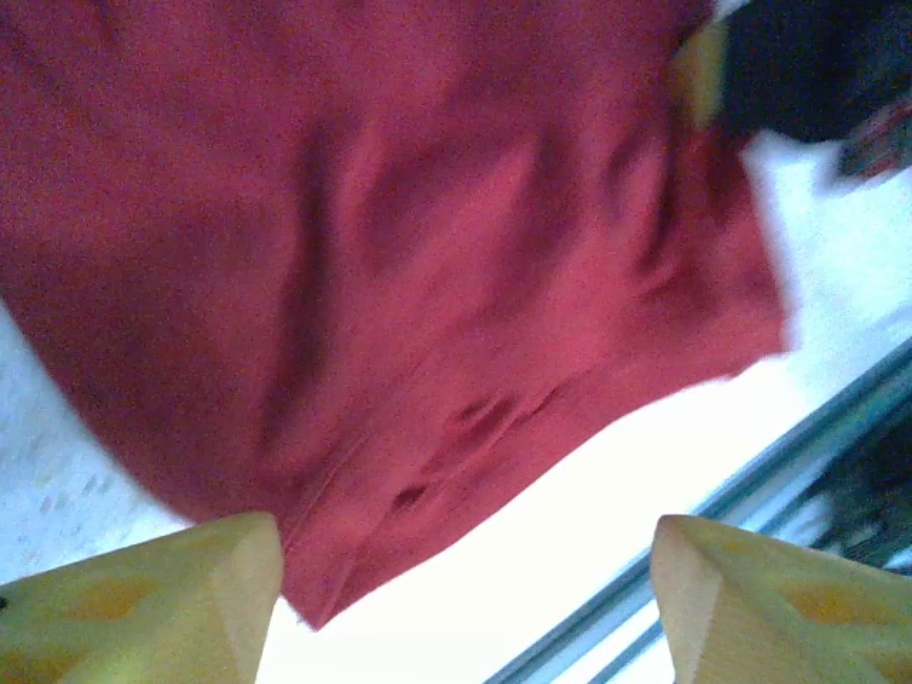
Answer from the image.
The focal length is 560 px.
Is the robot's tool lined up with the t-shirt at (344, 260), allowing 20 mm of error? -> no
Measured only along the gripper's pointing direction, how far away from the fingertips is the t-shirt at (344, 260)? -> approx. 3.4 in
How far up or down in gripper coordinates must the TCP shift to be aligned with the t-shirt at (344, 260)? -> up 0.8 in
